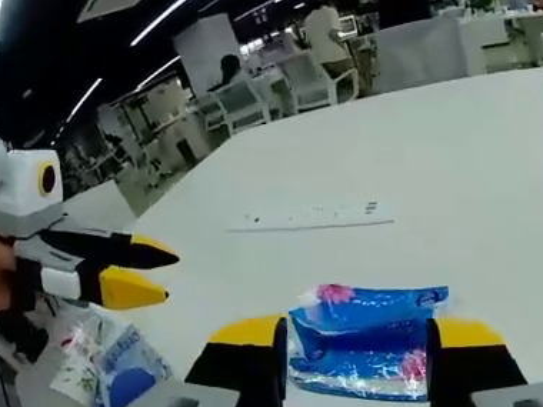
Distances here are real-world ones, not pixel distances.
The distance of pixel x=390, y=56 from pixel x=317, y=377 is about 145.4 cm.
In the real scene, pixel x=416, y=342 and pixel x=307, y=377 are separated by 9.5 cm, point to point.
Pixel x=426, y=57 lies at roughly 115.3 cm from the camera.
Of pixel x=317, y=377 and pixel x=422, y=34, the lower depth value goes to pixel x=317, y=377.
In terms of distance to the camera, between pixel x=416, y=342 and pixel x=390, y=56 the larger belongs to pixel x=390, y=56.
